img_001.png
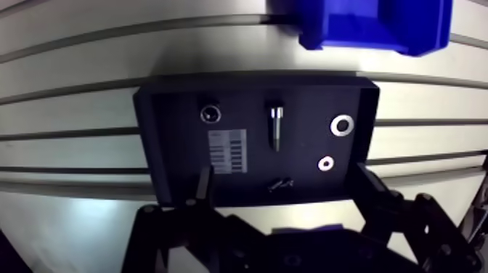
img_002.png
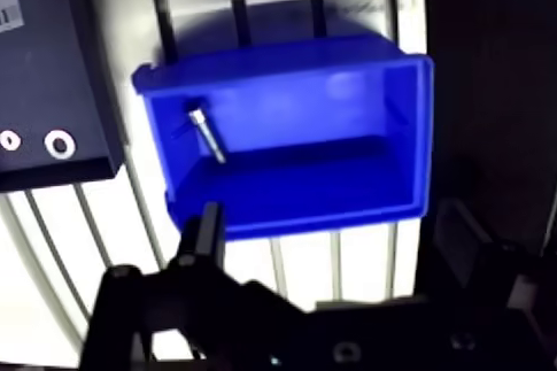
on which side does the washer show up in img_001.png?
right
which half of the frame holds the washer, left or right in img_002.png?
left
